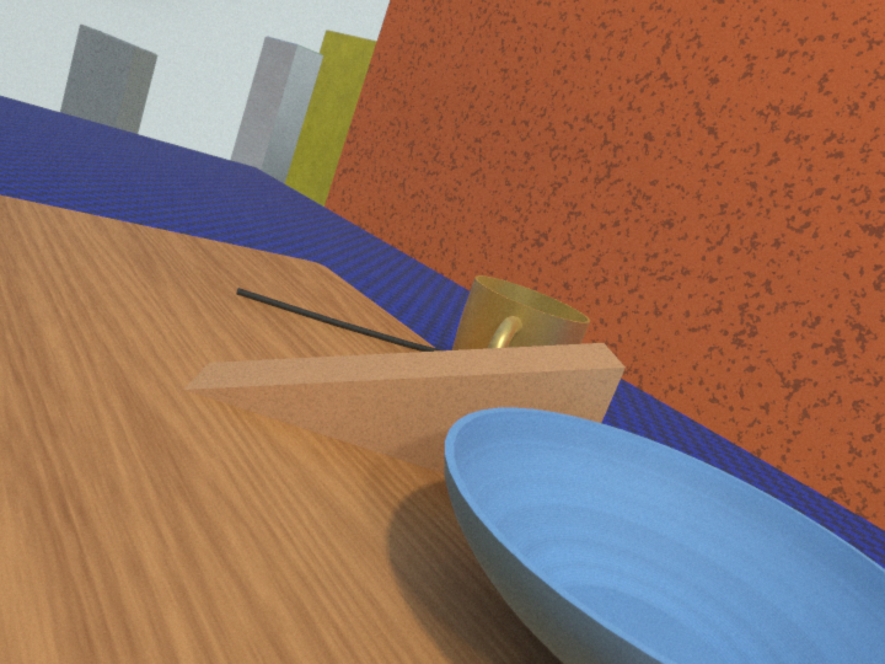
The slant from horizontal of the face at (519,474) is 42°.
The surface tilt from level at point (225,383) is 22°.
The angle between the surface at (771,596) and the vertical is 54°.
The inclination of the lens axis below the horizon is 13°.
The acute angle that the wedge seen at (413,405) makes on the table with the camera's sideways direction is 1°.
